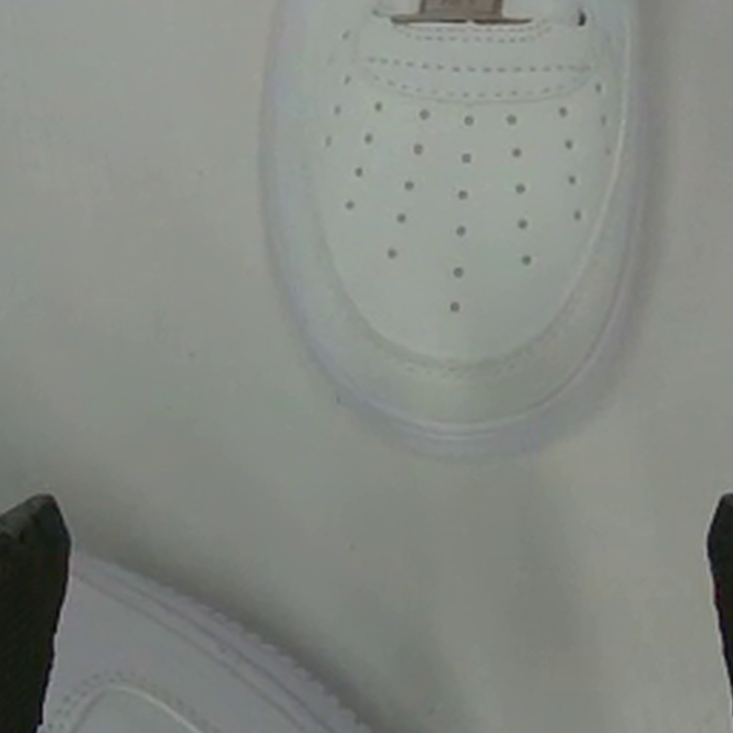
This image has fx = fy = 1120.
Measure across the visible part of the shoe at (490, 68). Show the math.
Actual size ~ 8.6 cm
Edge pixels: (273, 63), (635, 72)
Apparent size = sqrt((635 - 273)**2 + (72 - 63)**2) = 362 px
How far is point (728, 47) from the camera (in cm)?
30.9
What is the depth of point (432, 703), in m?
0.260
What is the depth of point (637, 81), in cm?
25.6
